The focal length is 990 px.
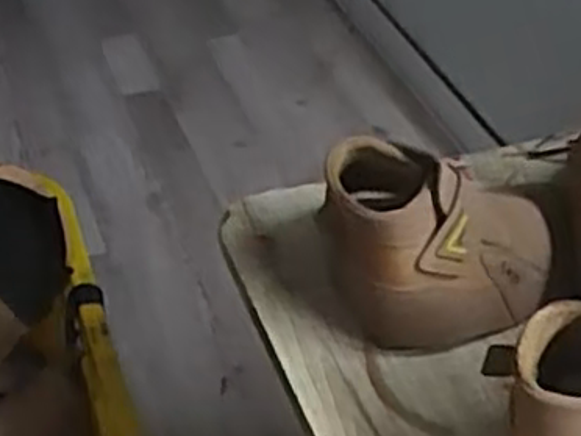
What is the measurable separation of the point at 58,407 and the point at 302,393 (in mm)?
385

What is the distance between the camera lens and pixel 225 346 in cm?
150.5

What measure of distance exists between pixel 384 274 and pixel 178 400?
880mm

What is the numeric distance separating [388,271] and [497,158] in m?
0.273

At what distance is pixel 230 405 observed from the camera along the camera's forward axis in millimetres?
1450

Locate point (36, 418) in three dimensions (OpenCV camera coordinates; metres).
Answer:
(-0.244, 0.192, 0.941)

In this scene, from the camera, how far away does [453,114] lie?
7.814 feet

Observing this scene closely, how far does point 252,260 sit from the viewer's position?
0.760 meters

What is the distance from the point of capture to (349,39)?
244.8 centimetres

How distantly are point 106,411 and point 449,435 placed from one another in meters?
0.373

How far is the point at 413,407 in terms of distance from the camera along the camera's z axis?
656 millimetres

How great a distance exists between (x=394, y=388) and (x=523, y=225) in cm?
16.2

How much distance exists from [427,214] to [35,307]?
0.514 meters

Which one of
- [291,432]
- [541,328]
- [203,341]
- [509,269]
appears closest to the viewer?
[541,328]

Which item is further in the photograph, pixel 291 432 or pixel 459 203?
pixel 291 432

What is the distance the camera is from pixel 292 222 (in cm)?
77.4

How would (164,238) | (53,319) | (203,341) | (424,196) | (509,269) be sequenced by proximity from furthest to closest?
(164,238) > (203,341) > (53,319) > (509,269) > (424,196)

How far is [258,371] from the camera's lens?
146.9 centimetres

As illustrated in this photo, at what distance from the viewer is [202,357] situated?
152.5 centimetres

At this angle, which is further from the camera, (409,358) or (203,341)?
(203,341)

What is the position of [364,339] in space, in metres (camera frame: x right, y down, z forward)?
(0.052, 0.086, 0.699)

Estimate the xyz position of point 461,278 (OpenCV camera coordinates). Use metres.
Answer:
(0.116, 0.041, 0.676)

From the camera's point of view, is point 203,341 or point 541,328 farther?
point 203,341
